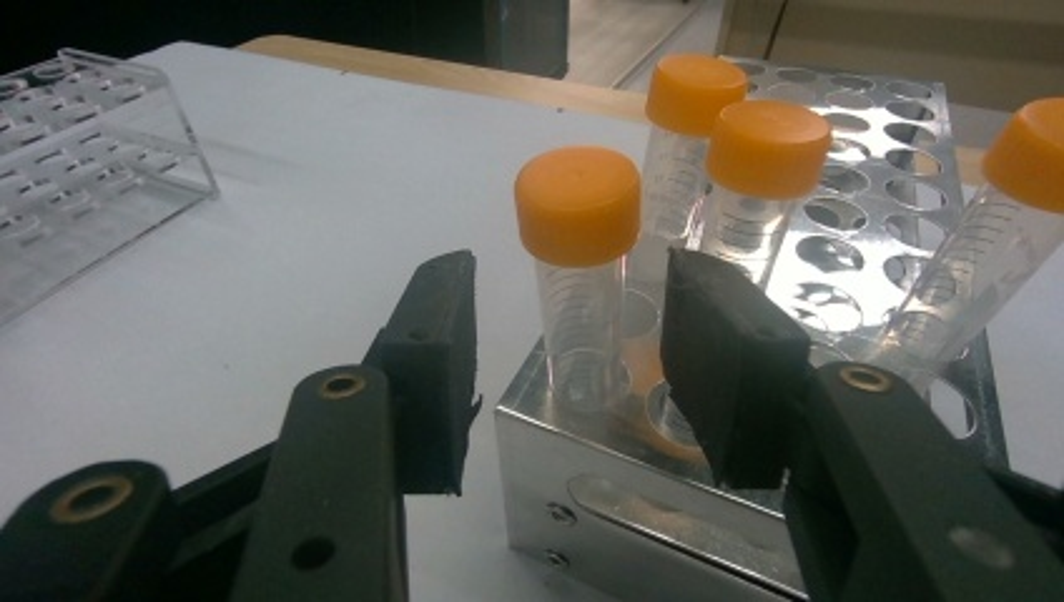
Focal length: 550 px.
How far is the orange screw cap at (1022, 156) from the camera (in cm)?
9.6
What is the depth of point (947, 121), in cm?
22.0
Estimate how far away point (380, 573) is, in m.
0.046
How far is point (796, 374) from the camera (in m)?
0.073
